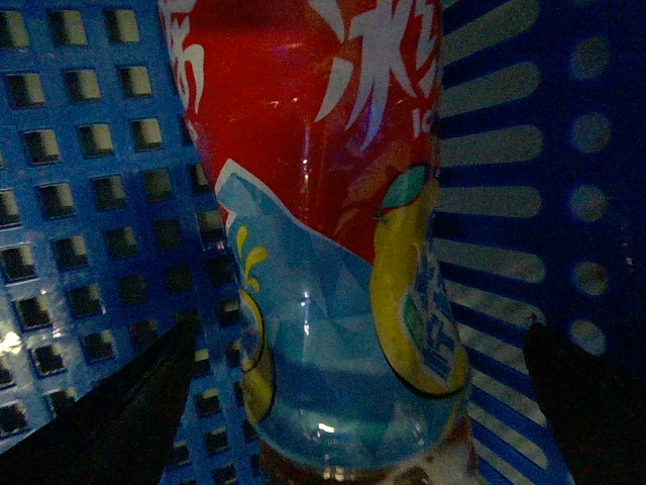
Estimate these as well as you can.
Before grasping, in my camera's picture, do I need to go up or down to point straight at the drink seen at (x=310, y=96)? Tell me briefly. Needs to go up.
How far in the gripper's pointing direction does the blue crate seen at (x=539, y=239) lie beyond the fingertips? Give it in centimetres. Tell me briefly. Roughly 1.1 cm.
How far sideways must you move the gripper to be aligned with the blue crate seen at (x=539, y=239)? Give it in centimetres. Tell me briefly. Around 4.6 cm to the right.
How far is the drink seen at (x=310, y=96) from me, looking through this camera? Give it in centimetres. Tell me briefly. 7.3 cm, roughly.
